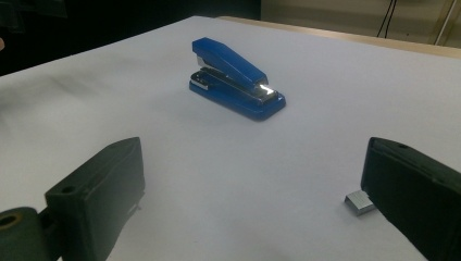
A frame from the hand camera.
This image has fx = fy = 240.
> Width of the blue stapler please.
approx. 56 mm
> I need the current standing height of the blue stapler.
approx. 57 mm
